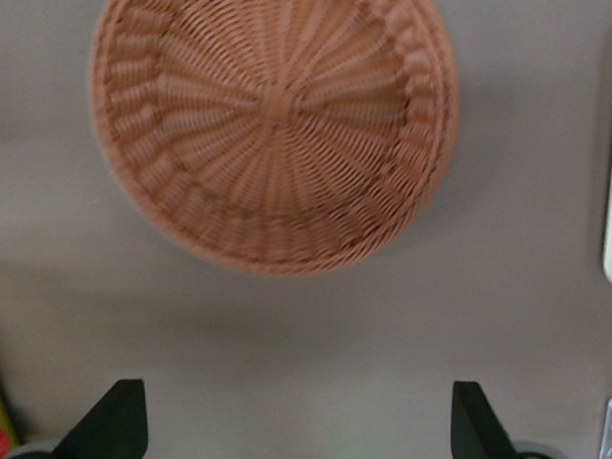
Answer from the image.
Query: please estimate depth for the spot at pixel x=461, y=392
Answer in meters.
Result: I'd say 0.136 m.
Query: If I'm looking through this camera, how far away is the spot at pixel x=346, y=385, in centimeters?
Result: The spot at pixel x=346, y=385 sits about 58.7 cm away.
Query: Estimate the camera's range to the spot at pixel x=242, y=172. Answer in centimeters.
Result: Close to 48.1 cm.
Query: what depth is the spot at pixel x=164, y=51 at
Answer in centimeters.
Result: I'd estimate 44.5 cm.
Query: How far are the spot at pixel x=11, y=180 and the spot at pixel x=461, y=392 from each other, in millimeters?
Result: Around 513 mm.
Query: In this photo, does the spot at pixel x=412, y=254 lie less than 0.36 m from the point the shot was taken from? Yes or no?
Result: no
